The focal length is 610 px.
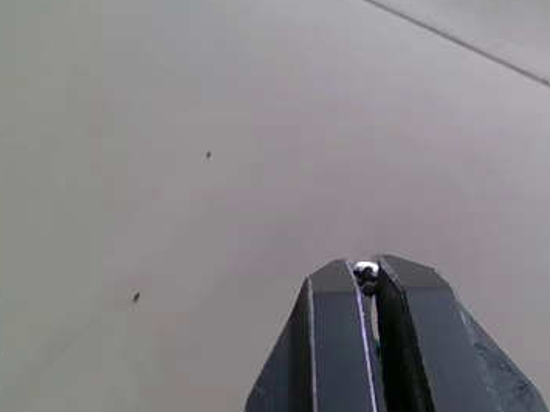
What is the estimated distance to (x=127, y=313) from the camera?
132 millimetres

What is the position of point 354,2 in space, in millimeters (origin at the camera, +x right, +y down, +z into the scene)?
(26, -66, 201)

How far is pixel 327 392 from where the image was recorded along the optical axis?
0.204 ft

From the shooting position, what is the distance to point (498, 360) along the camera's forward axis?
67mm

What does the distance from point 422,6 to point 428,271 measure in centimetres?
14.1

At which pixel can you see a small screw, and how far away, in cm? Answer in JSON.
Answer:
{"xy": [364, 271], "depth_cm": 8.7}

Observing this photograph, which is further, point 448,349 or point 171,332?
point 171,332

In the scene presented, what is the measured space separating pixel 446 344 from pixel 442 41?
0.457ft

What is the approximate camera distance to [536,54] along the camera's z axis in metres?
0.179

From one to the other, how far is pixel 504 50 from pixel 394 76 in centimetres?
3.6

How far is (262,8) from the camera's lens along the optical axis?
0.202 m

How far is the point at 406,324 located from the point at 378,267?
1.5cm

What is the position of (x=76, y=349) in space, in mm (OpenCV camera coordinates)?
(-42, 30, 128)

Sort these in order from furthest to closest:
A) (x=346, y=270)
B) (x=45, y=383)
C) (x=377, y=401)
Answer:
(x=45, y=383)
(x=346, y=270)
(x=377, y=401)

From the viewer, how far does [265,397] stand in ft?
0.212

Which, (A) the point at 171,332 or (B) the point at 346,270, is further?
(A) the point at 171,332

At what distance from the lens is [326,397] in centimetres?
6.2

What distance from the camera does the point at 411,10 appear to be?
19.7 centimetres
